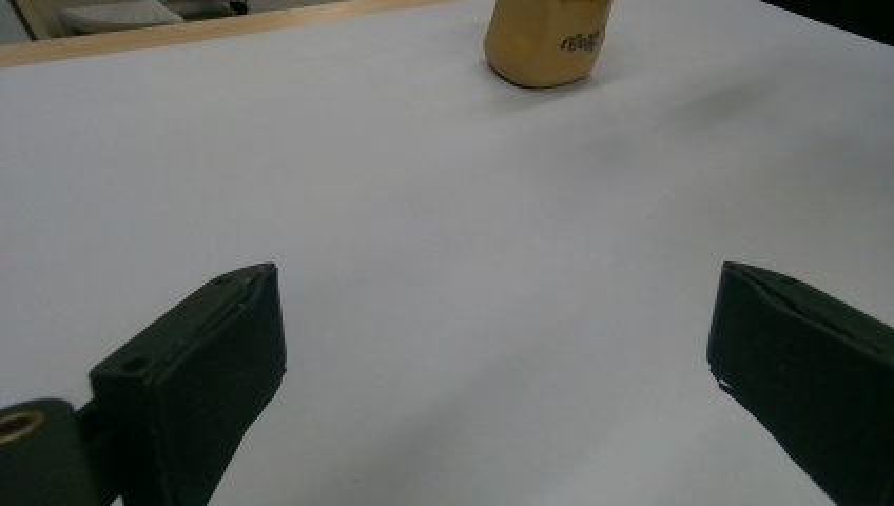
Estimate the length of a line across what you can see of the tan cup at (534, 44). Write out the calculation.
True size ≈ 8.1 cm
Edges: (486, 44), (601, 44)
Size in the image = 601 − 486 = 115 px
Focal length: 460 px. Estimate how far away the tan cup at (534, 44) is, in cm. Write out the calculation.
Distance from the camera = focal length × true size ÷ size in the image = 460 × 8.1 ÷ 115 = 32.4 cm
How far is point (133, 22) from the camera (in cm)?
149.1
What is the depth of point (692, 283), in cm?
20.6
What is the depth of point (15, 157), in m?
0.23
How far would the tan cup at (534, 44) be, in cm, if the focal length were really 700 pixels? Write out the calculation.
Distance from the camera = focal length × true size ÷ size in the image = 700 × 8.1 ÷ 115 = 49.3 cm
